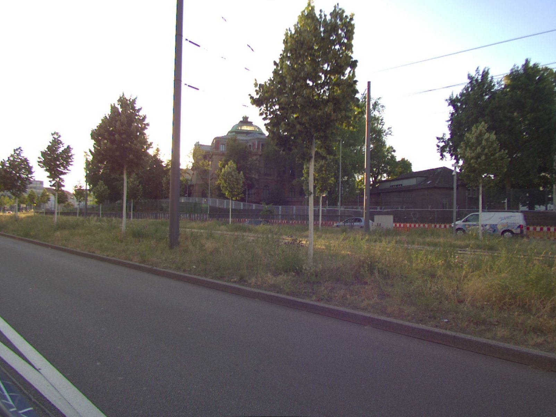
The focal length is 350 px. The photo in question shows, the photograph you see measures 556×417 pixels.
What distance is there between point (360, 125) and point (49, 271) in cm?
826

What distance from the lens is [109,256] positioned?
32.8 feet

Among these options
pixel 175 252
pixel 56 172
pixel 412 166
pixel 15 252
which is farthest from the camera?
pixel 412 166

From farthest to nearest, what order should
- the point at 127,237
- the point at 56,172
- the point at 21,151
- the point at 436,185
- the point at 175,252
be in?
the point at 436,185 → the point at 21,151 → the point at 56,172 → the point at 127,237 → the point at 175,252

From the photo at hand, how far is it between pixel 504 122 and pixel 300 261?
132 feet

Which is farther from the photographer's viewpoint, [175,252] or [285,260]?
[175,252]

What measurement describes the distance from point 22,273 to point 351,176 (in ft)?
169

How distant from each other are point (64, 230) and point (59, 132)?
23.0 feet

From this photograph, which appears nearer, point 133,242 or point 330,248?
point 330,248

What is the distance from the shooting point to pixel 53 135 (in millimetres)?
21046

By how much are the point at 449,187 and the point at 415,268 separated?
56.2 meters

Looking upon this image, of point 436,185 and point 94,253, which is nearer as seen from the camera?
point 94,253

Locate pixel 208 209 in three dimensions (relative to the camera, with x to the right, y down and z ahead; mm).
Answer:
(-11217, 164, 55841)

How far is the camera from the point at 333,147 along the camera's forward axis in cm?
814

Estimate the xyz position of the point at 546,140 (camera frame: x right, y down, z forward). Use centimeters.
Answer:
(2705, -668, 3531)

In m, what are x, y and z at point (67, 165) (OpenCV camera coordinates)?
(-13.28, -2.63, 21.72)

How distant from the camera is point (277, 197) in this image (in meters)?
66.3

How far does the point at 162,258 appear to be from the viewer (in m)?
9.26

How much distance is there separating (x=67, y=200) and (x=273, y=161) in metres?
40.7

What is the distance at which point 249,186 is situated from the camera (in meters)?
71.4

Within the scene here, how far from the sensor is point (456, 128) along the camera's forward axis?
35.5 metres

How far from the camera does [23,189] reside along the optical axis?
2815 cm

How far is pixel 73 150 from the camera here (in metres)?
21.3
